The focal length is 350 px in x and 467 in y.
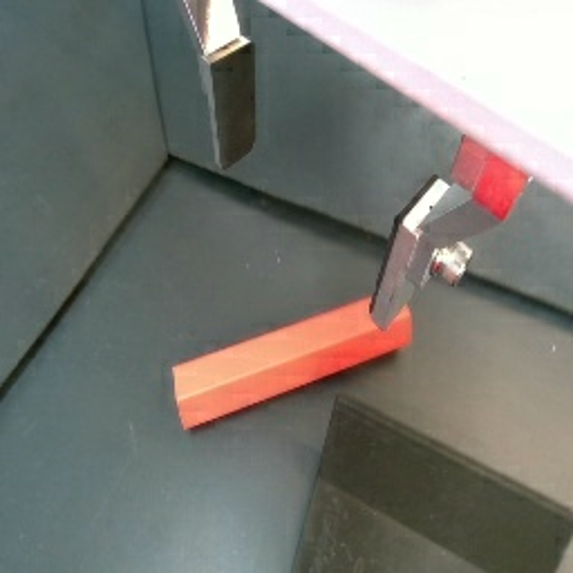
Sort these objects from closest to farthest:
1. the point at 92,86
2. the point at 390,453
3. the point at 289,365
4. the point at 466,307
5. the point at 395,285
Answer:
the point at 395,285
the point at 390,453
the point at 289,365
the point at 466,307
the point at 92,86

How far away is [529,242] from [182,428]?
0.853ft

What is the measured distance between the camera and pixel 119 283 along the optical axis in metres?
0.28

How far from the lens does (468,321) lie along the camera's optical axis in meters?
0.26

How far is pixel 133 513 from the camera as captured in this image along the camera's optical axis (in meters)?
0.20

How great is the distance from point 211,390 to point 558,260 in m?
0.25

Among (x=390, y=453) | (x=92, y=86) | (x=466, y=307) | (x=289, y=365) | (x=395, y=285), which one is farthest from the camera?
(x=92, y=86)

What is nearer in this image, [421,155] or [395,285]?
[395,285]

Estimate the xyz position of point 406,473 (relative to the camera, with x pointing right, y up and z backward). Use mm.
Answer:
(67, -74, -186)

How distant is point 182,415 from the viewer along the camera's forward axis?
0.20 metres

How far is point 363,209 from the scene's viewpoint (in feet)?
0.92

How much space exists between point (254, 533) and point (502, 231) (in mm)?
230

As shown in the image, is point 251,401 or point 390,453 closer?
point 390,453

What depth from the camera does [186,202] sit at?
0.31m

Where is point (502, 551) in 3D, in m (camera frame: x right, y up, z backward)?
(0.113, -0.100, -0.176)

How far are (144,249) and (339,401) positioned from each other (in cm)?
18.9

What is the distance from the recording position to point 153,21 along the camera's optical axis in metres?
0.32

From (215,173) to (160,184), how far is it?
0.170ft

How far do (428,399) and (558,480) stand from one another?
0.08m

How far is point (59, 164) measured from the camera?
26.4 cm

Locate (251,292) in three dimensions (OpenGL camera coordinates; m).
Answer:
(-0.021, -0.002, -0.269)

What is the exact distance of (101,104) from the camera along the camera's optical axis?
289 millimetres

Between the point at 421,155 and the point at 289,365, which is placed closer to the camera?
the point at 289,365
